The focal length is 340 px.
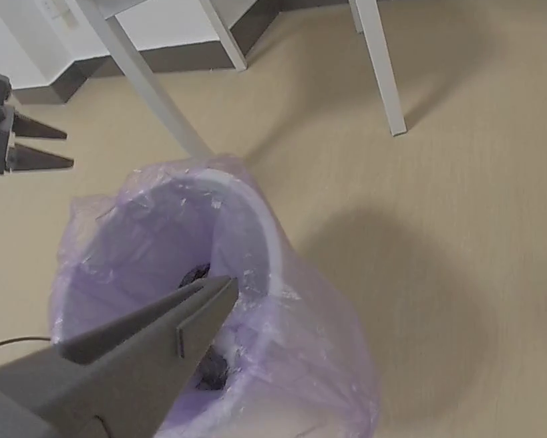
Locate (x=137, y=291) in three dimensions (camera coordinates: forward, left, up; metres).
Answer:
(0.392, 0.146, -0.080)

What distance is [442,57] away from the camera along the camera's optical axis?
590mm

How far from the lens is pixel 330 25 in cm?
82.1

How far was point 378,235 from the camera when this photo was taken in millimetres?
482

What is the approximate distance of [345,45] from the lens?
0.742 m

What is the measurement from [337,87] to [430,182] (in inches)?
12.31

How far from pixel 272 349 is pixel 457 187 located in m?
0.371

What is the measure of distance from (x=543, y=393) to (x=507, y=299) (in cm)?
11.7

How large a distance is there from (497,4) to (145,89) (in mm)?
794

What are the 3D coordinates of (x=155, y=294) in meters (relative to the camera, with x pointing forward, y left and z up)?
(0.410, 0.132, -0.086)

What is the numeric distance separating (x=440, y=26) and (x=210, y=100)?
0.593 metres

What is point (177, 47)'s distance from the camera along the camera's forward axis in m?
0.903

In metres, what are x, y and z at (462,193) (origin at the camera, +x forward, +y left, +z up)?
(0.447, -0.265, 0.025)

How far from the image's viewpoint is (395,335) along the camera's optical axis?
16.23 inches

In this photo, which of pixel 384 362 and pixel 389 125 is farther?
pixel 389 125

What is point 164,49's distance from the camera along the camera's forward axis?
3.072ft

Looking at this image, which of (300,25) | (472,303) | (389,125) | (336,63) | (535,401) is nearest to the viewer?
(535,401)

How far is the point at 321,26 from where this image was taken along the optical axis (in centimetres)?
83.4

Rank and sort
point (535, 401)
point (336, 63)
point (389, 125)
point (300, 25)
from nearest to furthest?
point (535, 401)
point (389, 125)
point (336, 63)
point (300, 25)

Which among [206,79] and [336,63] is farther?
[206,79]

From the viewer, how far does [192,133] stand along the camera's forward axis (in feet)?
1.891

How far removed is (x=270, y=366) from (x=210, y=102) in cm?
73.4
